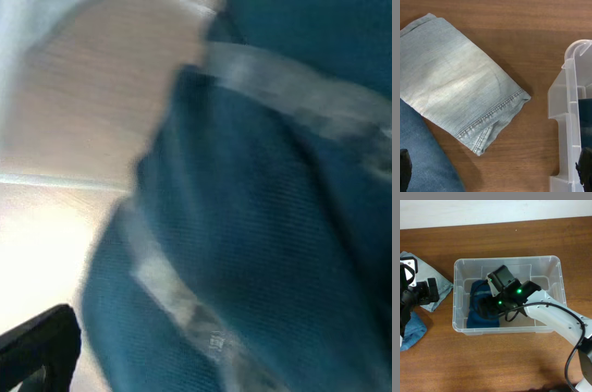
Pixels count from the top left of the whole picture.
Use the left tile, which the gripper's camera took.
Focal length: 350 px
Input: How far do I shift left or right to line up with the blue garment at (315, 196)? Tell me briefly.
Output: 19 millimeters to the right, approximately.
Input: How much approach distance remains between the fingertips and the blue garment at (315, 196)? Tell me briefly.
Output: Something like 17 millimeters.
